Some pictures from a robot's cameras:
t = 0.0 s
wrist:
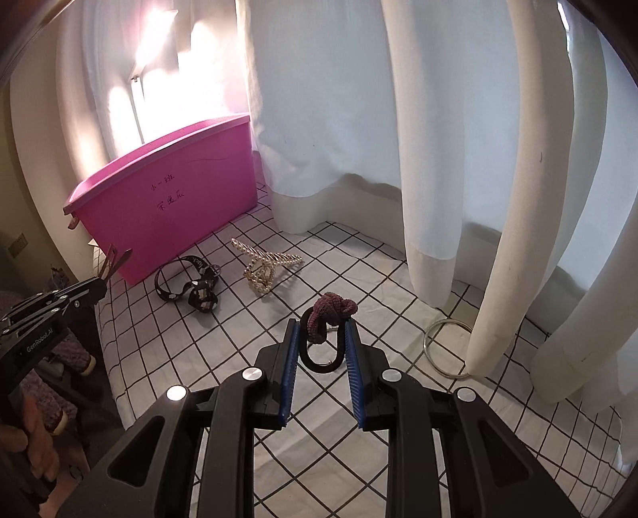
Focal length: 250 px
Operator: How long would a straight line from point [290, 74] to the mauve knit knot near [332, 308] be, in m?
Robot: approx 0.293 metres
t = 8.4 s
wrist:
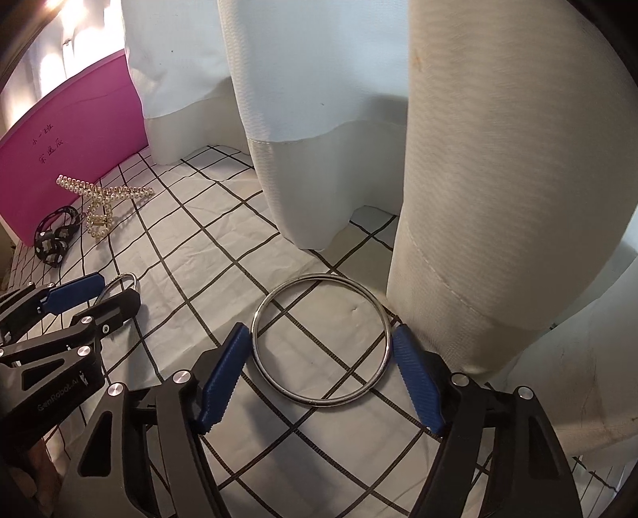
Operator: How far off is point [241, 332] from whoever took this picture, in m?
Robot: About 0.105 metres from the camera.
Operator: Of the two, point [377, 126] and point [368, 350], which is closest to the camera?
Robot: Point [368, 350] is nearer the lens.
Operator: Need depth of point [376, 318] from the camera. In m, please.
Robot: It's 0.128 metres away.
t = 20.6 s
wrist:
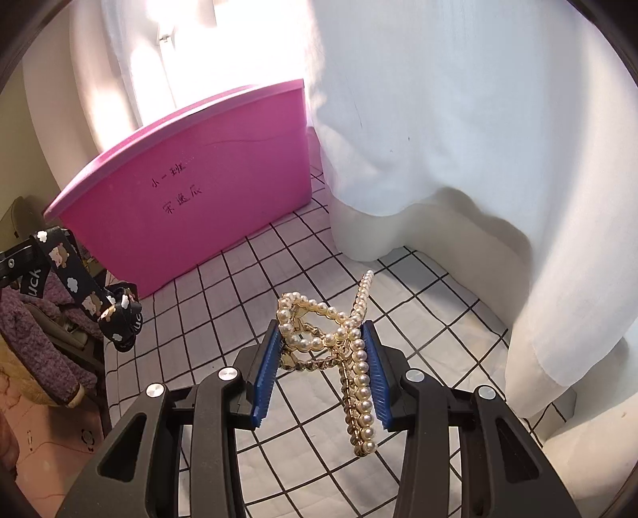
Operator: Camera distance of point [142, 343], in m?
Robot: 0.233 metres or so.
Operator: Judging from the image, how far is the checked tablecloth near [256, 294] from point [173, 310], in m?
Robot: Roughly 0.113 metres.
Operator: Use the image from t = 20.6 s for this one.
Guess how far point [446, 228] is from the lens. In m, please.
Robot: The camera is 0.236 metres from point [446, 228].
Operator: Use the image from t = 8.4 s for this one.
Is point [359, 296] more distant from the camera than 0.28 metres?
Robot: No.
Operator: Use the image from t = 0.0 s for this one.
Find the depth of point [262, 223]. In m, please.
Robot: Depth: 0.429 metres.
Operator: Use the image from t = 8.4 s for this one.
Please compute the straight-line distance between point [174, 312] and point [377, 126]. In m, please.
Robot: Best guess: 0.174 metres.
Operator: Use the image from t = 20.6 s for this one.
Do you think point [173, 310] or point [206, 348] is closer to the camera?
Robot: That would be point [206, 348].
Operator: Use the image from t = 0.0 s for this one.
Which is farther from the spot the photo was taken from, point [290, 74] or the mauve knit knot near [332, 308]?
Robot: Point [290, 74], by depth.
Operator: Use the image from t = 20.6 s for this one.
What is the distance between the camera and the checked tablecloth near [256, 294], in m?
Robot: Its depth is about 0.264 metres.
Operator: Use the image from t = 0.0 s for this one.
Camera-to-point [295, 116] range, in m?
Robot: 0.285 metres.
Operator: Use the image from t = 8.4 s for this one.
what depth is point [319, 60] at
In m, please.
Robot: The depth is 0.086 metres.
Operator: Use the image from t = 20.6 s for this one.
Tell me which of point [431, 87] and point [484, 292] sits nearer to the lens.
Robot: Point [431, 87] is closer.
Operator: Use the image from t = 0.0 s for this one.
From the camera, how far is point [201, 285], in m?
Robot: 0.273 metres or so.
